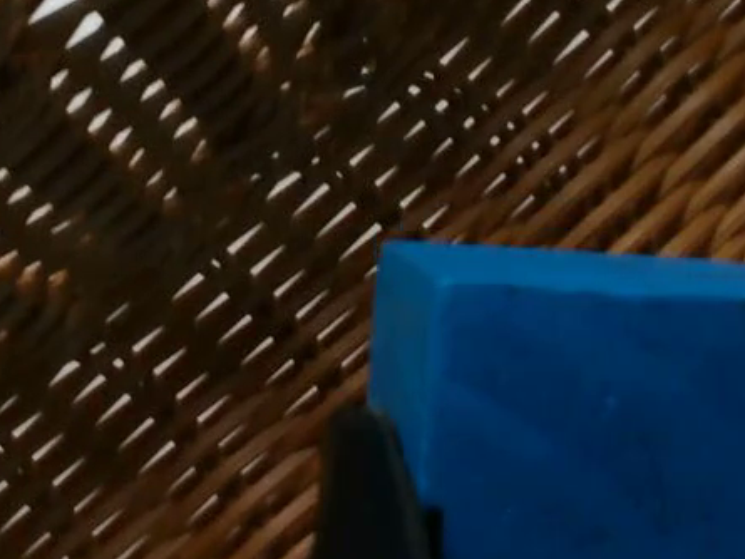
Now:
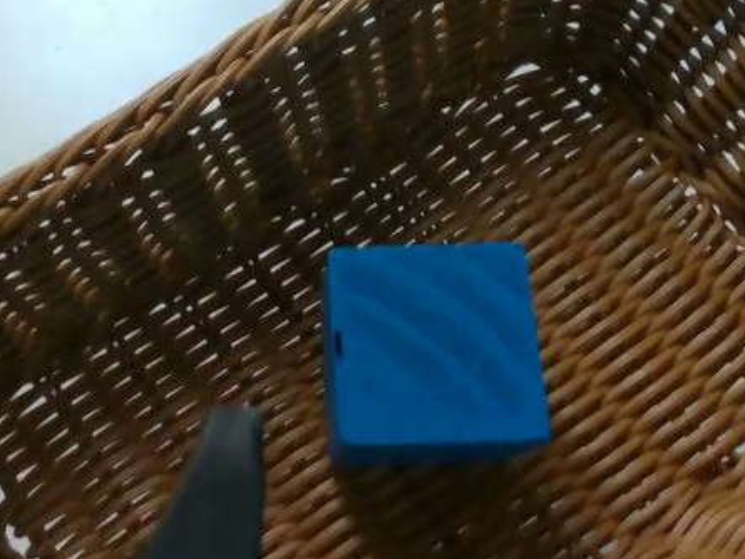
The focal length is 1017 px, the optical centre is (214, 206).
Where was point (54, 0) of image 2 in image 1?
out of view
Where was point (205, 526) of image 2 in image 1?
on the gripper
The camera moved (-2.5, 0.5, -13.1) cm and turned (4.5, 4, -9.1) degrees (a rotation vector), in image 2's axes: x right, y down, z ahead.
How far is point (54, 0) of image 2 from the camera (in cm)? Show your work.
Match in image 1: out of view, so can't triangulate
Depth ~ 49.3 cm
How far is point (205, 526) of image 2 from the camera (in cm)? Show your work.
Match in image 1: it moves with the camera, so can't triangulate
Depth ~ 9.0 cm
